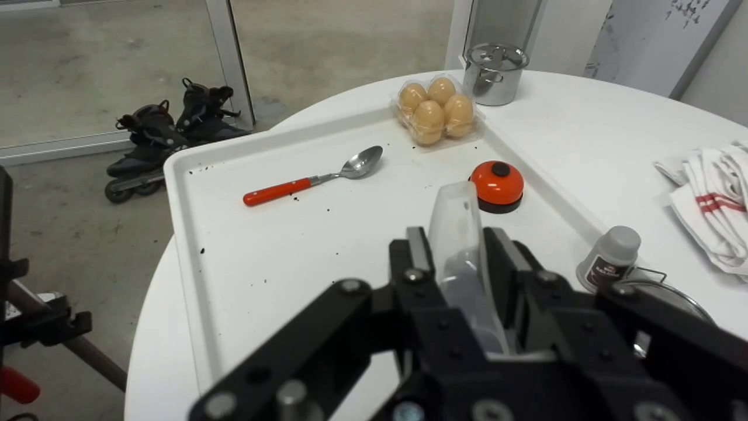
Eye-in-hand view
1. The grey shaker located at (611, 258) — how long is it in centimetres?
7.4cm
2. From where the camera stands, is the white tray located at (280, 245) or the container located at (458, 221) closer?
the container
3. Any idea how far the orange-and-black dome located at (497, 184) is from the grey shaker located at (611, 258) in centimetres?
14.7cm
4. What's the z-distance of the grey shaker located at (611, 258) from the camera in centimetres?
41.1cm
